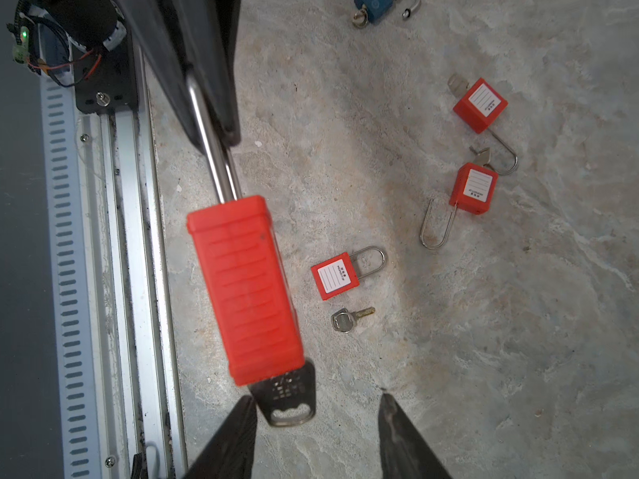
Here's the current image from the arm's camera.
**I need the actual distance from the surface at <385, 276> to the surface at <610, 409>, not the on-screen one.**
roughly 295 millimeters

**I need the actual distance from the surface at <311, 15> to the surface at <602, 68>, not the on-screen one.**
roughly 383 millimeters

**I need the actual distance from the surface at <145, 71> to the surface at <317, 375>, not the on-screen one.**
roughly 419 millimeters

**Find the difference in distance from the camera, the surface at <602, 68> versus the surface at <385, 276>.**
roughly 54 millimeters

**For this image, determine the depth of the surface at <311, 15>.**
roughly 376 millimeters

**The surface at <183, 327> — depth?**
roughly 307 millimeters

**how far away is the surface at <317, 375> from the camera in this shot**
roughly 304 millimeters

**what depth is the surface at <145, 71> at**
roughly 355 millimeters

